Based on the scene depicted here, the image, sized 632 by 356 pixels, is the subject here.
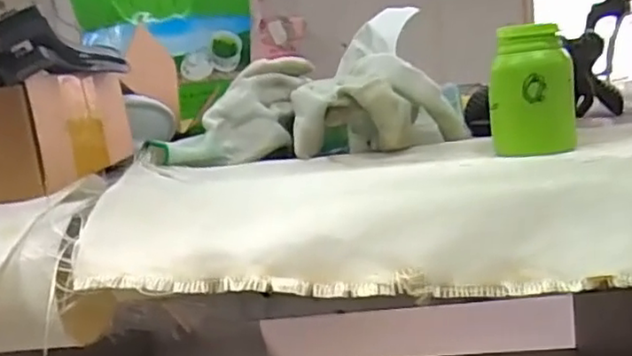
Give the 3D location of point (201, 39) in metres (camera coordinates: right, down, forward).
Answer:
(-0.145, -0.176, 0.838)

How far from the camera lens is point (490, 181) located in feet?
1.17

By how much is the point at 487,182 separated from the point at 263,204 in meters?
0.12

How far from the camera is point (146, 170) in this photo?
0.43 meters

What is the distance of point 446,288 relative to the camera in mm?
335

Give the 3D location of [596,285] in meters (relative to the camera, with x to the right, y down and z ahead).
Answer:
(0.134, 0.051, 0.315)

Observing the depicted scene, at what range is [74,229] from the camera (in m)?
0.38

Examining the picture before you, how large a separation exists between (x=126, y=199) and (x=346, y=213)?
0.448 ft

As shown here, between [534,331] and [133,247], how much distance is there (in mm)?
696

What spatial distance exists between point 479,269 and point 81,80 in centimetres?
35.3

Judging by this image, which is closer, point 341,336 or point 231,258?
point 231,258

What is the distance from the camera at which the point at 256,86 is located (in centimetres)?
54.5

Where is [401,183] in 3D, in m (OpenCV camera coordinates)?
(0.048, 0.003, 0.371)

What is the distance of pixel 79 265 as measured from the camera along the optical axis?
35.9cm

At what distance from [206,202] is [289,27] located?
1883 mm

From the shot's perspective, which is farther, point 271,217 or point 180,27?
point 180,27

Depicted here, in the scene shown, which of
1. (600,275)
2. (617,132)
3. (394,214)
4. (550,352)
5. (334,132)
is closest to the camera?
(600,275)

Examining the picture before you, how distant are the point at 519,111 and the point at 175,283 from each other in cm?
22.8

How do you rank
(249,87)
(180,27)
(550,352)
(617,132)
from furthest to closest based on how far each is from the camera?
(550,352) > (180,27) > (249,87) > (617,132)

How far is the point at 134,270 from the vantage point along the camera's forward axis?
13.89 inches

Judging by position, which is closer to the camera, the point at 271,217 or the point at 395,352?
the point at 271,217

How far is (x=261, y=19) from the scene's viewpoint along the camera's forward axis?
7.670 feet

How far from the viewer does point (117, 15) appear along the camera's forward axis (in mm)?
833
